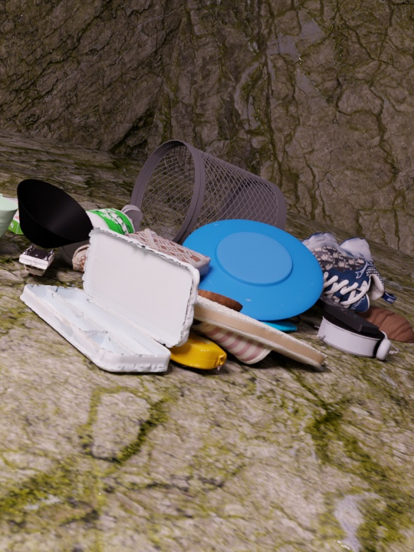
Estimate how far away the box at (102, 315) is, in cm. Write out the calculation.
Edges: (24, 286), (169, 354)
Actual size ≈ 17.8 cm
Size in pixels = √((169 − 24)² + (354 − 286)²) = 160 px
Focal length ≈ 700 px
Distance from the camera = focal length × actual size ÷ size in pixels = 700 × 17.8 ÷ 160 = 77.9 cm
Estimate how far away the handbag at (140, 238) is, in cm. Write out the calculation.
Edges: (73, 254), (210, 258)
Actual size ≈ 19.5 cm
Size in pixels = √((210 − 73)² + (258 − 254)²) = 137 px
Distance from the camera = focal length × actual size ÷ size in pixels = 700 × 19.5 ÷ 137 = 99.6 cm
